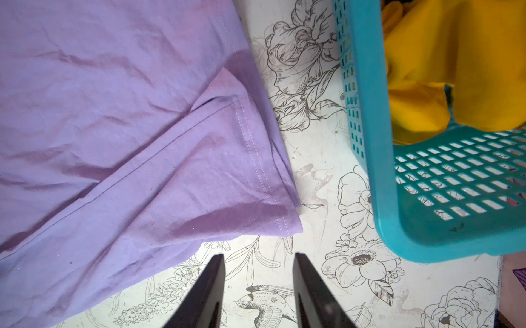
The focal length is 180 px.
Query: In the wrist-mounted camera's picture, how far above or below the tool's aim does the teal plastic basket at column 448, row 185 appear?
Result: Up 8 millimeters
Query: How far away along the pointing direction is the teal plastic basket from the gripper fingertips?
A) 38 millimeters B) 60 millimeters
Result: B) 60 millimeters
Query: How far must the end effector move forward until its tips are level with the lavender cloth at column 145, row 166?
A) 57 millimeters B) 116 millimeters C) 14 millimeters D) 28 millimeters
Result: B) 116 millimeters
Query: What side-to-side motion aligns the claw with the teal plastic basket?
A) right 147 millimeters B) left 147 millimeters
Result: A) right 147 millimeters
